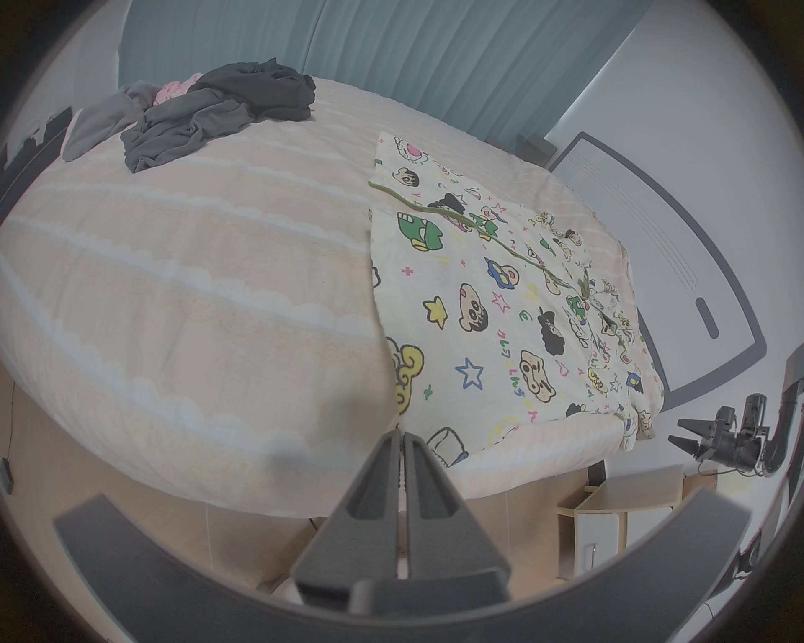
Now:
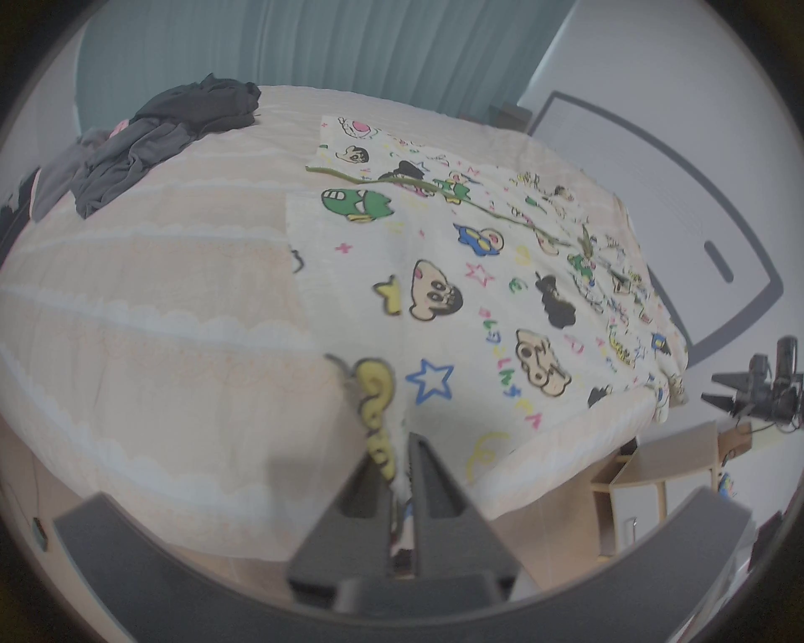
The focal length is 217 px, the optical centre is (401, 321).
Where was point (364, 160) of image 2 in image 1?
[415, 184]
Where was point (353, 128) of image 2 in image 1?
[406, 150]
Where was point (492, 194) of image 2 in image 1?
[514, 234]
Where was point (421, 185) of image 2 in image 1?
[462, 220]
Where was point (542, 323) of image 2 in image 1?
[540, 348]
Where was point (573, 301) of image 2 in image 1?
[564, 335]
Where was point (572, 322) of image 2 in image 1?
[561, 352]
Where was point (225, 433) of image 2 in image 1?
[317, 396]
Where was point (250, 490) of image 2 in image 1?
[332, 443]
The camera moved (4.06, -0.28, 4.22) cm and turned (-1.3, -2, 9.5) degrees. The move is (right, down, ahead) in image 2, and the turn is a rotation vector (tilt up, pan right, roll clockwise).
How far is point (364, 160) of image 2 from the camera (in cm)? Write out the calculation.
Match in image 1: (415, 184)
Lens distortion: too large to triangulate
Depth by eye ≈ 21.4 cm
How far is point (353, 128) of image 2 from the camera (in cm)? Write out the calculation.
Match in image 1: (406, 150)
Lens distortion: too large to triangulate
Depth by eye ≈ 23.5 cm
